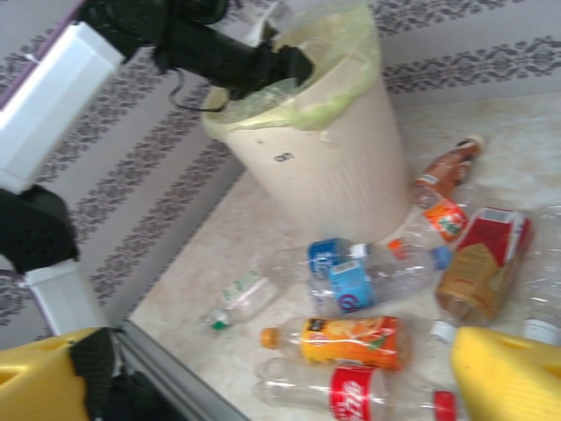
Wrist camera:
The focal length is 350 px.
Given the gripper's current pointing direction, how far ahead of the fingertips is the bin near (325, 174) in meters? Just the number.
0.371

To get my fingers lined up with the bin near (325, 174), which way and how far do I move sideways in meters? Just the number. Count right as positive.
0.060

